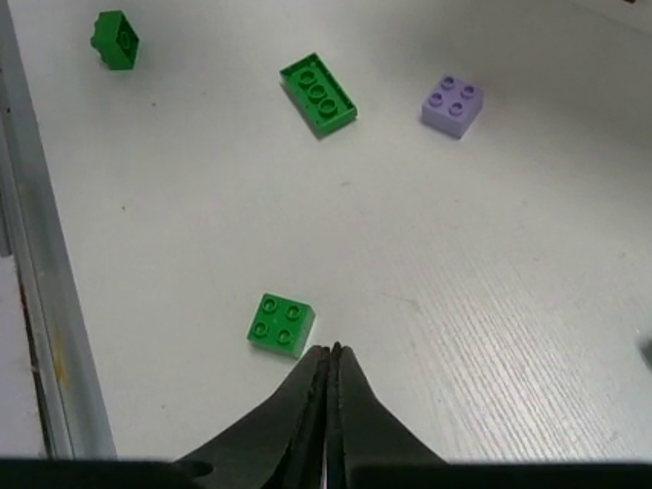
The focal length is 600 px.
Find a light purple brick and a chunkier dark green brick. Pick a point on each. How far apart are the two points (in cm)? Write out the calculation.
Light purple brick: pixel (452, 104), depth ≈ 40.6 cm
Chunkier dark green brick: pixel (313, 86), depth ≈ 44.1 cm
Offset in the image plane ≈ 10.0 cm
Depth offset = 44.1 − 40.6 = 3.5 cm
Total distance = √(offset in the image plane² + depth offset²) = √(10.0² + 3.5²) = 10.6 cm
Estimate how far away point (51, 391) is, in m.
0.39
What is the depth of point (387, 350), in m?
0.37
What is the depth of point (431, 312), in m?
0.38
